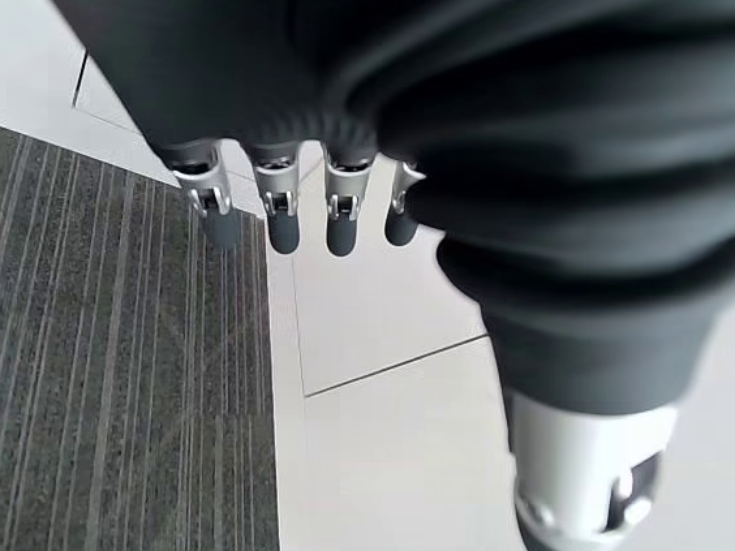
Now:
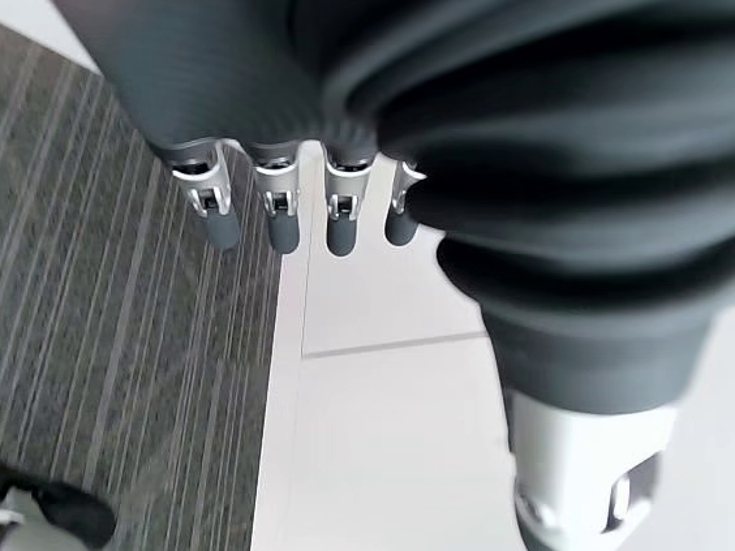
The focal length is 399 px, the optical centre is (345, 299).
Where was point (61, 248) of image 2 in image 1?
[33, 323]
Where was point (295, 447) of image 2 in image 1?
[313, 499]
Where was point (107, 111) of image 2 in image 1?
[69, 180]
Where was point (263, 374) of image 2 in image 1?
[268, 424]
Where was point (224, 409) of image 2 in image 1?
[231, 470]
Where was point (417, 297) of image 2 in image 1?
[414, 310]
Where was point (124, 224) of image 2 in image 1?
[98, 290]
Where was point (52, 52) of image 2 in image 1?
[6, 131]
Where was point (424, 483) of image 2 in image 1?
[461, 514]
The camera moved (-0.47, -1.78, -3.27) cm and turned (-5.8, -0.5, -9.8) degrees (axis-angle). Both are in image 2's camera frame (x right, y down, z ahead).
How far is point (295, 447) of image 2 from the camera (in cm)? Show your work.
Match in image 1: (313, 499)
Lens distortion: small
With the camera's turn undone = (313, 499) rotated by (5.8, 0.5, 9.8) degrees = (289, 443)
Disparity in x = 289 - 295 = -6 px, too small to triangulate
Depth ≈ 62.7 cm
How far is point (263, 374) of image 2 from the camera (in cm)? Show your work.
Match in image 1: (268, 424)
Lens distortion: small
With the camera's turn undone = (268, 424) rotated by (5.8, 0.5, 9.8) degrees = (257, 367)
Disparity in y = 367 - 374 = -7 px, too small to triangulate
Depth ≈ 71.9 cm
